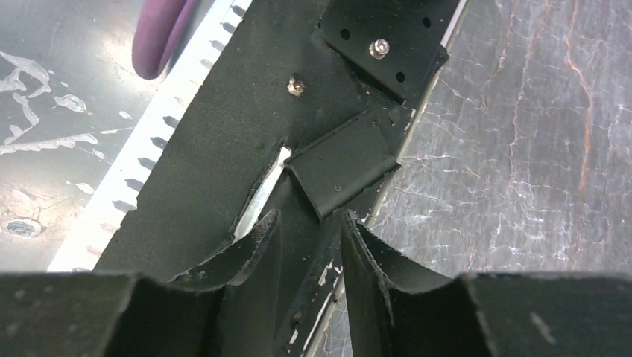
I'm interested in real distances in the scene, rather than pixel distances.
Q1. The spot at pixel (292,285) is how far from the spot at pixel (440,76)?
A1. About 0.160 m

Q2. Which object has the greater depth, the spot at pixel (211,85) or the spot at pixel (440,76)?
A2. The spot at pixel (440,76)

Q3. camera to the spot at pixel (60,143) distance pls
A3. About 0.133 m

Q4. Could you estimate how far the spot at pixel (238,187) is from the camera?
A4. About 0.158 m

Q5. depth from camera for the spot at pixel (279,140)
A5. About 0.165 m

Q6. What's the depth of the spot at pixel (263,99) in this frame?
A6. About 0.162 m

